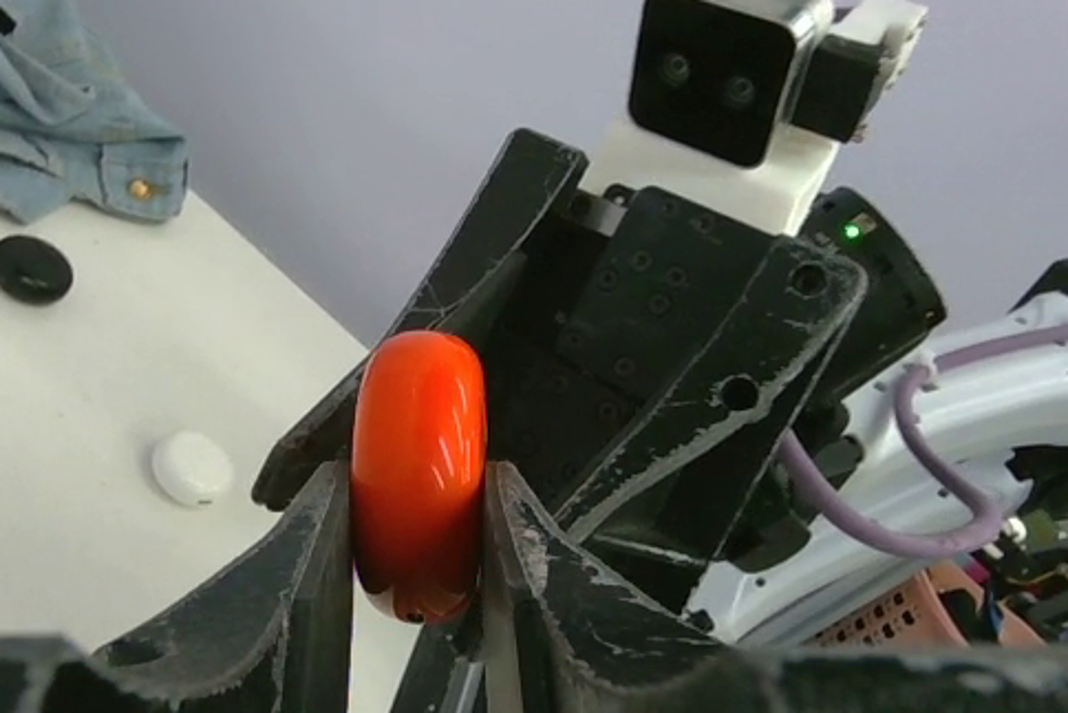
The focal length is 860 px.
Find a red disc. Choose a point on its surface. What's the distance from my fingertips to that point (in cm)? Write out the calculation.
Where the fingertips would meet: at (416, 480), depth ≈ 14.9 cm
Red disc: at (420, 420), depth ≈ 12.7 cm
Forward = object depth - fingertip depth = 12.7 - 14.9 = -2.2 cm
Right of the fingertips ≈ 0.1 cm
Down from the fingertips ≈ -1.2 cm
Total distance = √(forward² + right² + down²) = √((-2.2)² + 0.1² + (-1.2)²) = 2.5 cm
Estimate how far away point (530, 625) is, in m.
0.082
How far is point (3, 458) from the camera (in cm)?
43.7
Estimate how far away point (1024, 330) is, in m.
0.398
